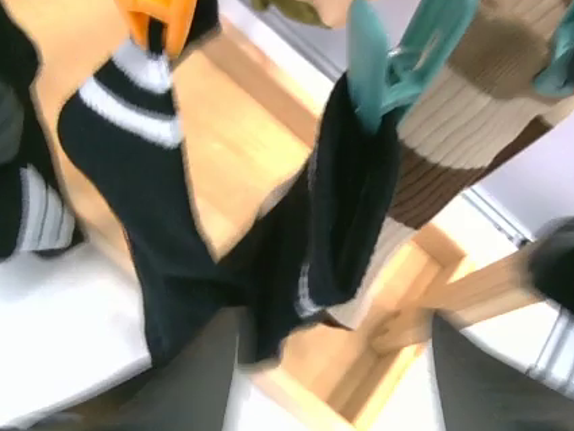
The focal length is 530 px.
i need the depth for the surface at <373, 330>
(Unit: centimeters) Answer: 50
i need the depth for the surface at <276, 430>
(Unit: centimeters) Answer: 45
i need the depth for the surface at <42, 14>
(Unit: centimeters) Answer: 55
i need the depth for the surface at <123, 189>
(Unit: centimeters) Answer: 19
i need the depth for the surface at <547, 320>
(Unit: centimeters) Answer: 57
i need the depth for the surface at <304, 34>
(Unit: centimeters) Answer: 62
